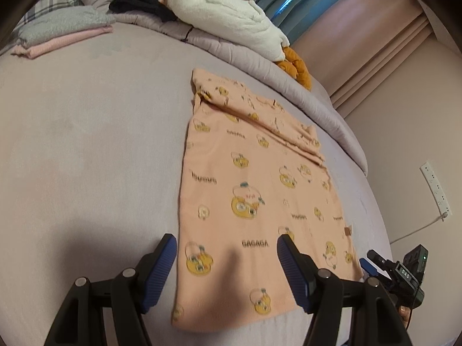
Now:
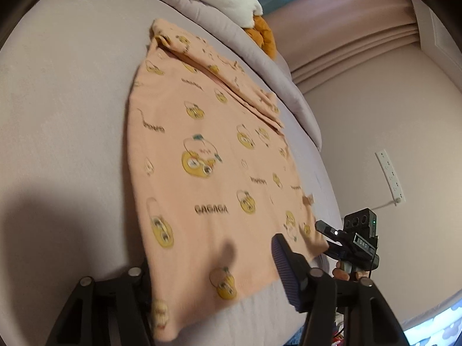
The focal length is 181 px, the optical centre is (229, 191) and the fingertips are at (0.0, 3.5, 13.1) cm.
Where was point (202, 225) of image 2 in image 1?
[246, 256]
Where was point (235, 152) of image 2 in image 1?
[278, 193]
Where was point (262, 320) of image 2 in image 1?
[292, 336]
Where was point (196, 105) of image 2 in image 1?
[241, 155]
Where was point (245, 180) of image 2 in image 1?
[286, 217]
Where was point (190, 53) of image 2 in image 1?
[230, 104]
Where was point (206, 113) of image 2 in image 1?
[250, 161]
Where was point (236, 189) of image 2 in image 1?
[278, 225]
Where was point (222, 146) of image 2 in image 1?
[265, 189]
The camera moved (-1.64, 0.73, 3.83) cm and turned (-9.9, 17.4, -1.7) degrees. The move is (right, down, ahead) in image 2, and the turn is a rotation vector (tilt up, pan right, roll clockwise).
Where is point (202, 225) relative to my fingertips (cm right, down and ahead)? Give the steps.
In image 1: (246, 256)
Lens distortion: too large to triangulate
Depth ≈ 13.5 cm
Right of the camera = (x - centre x) · depth / focal length = (202 - 229) · 13.5 / 181 = -2.0 cm
Down from the camera = (y - centre y) · depth / focal length = (225 - 191) · 13.5 / 181 = 2.5 cm
Offset = (right, down, depth) - fingertips = (-2.0, 2.5, 13.5) - (0.0, 3.5, 13.1) = (-2.0, -1.0, 0.4) cm
Is that point where the fingertips would close? maybe
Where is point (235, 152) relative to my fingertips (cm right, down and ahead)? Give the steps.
In image 1: (278, 193)
Lens distortion: too large to triangulate
Depth ≈ 21.6 cm
Right of the camera = (x - centre x) · depth / focal length = (235 - 229) · 21.6 / 181 = 0.7 cm
Down from the camera = (y - centre y) · depth / focal length = (152 - 191) · 21.6 / 181 = -4.7 cm
Offset = (right, down, depth) - fingertips = (0.7, -4.7, 21.6) - (0.0, 3.5, 13.1) = (0.7, -8.2, 8.5) cm
Is that point where the fingertips would close? no
